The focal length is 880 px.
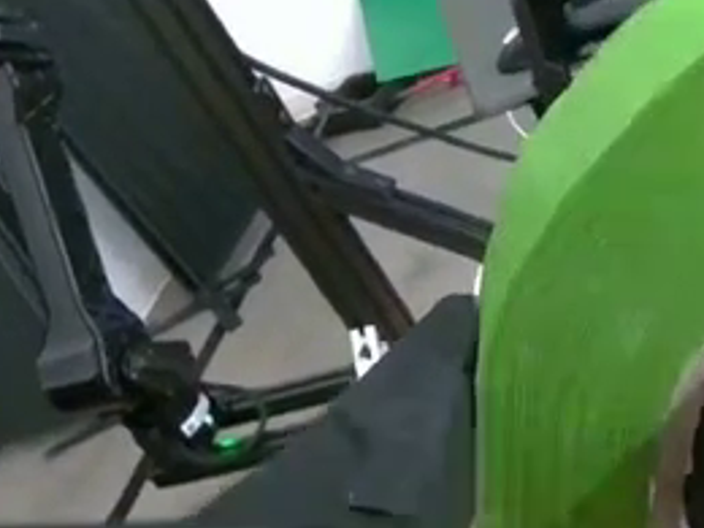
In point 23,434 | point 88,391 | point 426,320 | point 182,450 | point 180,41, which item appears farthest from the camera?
point 23,434

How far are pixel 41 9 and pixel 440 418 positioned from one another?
9.661 feet

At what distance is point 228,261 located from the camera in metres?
3.08

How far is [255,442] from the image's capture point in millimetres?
775

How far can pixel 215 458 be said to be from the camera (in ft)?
2.57

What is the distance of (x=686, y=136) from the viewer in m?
0.07

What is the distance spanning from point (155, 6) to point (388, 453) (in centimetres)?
48.5

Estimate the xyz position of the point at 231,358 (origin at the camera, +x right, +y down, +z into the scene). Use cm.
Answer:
(-33.9, 27.1, 269.5)

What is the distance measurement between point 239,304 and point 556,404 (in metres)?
2.90

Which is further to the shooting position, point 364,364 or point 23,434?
point 23,434

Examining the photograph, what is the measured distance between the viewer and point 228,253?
308.9cm

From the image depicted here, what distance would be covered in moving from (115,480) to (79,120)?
41.51 inches

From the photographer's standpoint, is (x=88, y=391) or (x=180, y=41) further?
(x=88, y=391)

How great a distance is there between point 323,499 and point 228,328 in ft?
9.21

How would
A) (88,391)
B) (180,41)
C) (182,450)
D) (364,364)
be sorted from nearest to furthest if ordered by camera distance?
(180,41) < (364,364) < (88,391) < (182,450)

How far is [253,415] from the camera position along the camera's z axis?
804 mm

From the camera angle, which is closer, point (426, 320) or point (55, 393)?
point (426, 320)

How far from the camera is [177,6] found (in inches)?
20.16

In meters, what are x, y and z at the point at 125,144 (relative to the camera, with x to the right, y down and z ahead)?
(-0.705, -0.385, 2.908)

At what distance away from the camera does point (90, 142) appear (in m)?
2.76

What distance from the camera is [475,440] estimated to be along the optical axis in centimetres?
9.1

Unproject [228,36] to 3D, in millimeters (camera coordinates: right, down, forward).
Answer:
(-73, -137, 535)

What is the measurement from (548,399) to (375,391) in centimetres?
1.6
